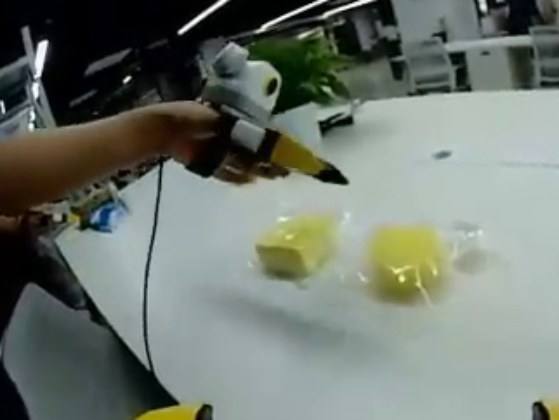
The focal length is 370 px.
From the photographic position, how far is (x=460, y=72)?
115.23 inches

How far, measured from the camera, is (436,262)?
1.096ft

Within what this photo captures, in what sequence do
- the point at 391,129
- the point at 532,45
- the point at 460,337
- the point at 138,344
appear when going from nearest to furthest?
1. the point at 460,337
2. the point at 138,344
3. the point at 391,129
4. the point at 532,45

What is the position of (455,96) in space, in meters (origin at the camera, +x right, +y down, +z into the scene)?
(0.548, -0.384, 1.051)

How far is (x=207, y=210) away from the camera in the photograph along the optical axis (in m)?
0.859

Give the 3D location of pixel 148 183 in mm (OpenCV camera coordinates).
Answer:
(-612, -132, 1627)

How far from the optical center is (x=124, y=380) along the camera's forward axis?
40.8 centimetres

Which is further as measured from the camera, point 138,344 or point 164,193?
point 164,193

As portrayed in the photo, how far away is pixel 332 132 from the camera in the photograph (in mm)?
1093

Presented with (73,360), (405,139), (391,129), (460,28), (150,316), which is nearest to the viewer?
(73,360)

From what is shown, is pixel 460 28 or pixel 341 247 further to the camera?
pixel 460 28

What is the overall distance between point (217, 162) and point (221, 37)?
5770 mm

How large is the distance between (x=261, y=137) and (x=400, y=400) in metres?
0.256

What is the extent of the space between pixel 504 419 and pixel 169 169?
170.6 centimetres

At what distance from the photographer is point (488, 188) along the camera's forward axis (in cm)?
47.1

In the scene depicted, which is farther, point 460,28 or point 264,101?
point 460,28

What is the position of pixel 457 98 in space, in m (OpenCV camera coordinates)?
(0.542, -0.371, 1.029)

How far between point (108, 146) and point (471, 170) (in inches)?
20.74

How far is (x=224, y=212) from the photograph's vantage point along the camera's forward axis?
799 mm

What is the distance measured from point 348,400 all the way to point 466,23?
5.661 meters

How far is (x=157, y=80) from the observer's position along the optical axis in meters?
5.460

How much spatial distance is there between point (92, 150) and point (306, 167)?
0.770ft

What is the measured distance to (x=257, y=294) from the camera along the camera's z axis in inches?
18.16
